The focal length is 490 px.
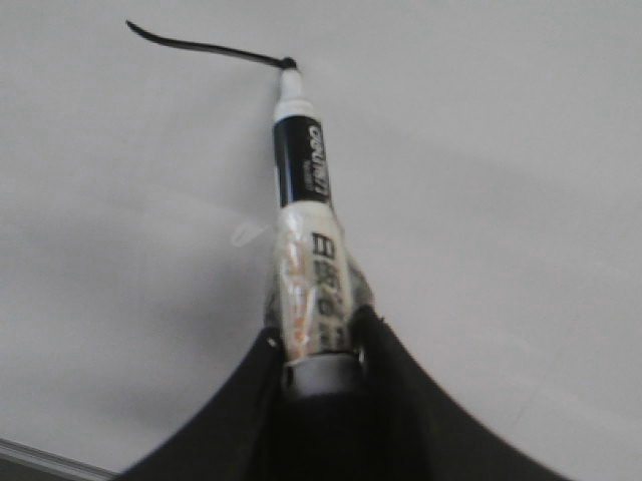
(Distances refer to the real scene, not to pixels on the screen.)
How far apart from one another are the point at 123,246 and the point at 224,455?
6.08 inches

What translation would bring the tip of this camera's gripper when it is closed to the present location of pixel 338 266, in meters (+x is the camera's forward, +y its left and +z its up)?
(0.001, -0.002, 0.023)

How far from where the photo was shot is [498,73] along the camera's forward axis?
151 mm

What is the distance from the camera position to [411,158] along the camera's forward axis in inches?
6.58

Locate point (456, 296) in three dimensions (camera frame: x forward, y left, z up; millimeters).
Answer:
(195, -55, -26)

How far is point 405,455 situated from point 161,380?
0.671 feet

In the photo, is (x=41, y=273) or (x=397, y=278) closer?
(x=397, y=278)

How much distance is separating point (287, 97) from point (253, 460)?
4.15 inches

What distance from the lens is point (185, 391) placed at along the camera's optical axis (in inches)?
9.75

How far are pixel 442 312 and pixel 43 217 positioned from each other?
0.166 metres

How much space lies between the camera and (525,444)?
234 millimetres

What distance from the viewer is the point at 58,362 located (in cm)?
24.9

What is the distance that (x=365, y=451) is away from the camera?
6.9 centimetres

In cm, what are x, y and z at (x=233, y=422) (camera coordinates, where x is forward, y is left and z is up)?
(7.5, 1.3, -2.9)

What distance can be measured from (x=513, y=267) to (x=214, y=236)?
0.114 metres

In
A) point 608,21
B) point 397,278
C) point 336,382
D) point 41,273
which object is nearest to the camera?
point 336,382

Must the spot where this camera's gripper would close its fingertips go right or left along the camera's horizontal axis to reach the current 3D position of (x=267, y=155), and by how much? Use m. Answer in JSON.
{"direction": "left", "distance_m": 0.021}

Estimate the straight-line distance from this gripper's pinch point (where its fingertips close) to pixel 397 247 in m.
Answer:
0.079

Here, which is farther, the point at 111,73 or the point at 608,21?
the point at 111,73

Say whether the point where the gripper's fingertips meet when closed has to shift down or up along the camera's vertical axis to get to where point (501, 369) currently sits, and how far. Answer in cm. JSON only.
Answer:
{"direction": "down", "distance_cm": 2.8}

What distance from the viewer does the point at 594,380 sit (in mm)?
207

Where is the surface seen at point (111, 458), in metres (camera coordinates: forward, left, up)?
(0.292, 0.121, -0.135)

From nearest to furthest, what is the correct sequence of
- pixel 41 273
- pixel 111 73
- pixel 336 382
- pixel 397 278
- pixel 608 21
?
pixel 336 382, pixel 608 21, pixel 111 73, pixel 397 278, pixel 41 273

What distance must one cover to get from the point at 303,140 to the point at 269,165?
0.042 m

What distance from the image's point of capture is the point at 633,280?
180mm

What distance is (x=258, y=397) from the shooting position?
0.269 ft

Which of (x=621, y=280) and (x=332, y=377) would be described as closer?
(x=332, y=377)
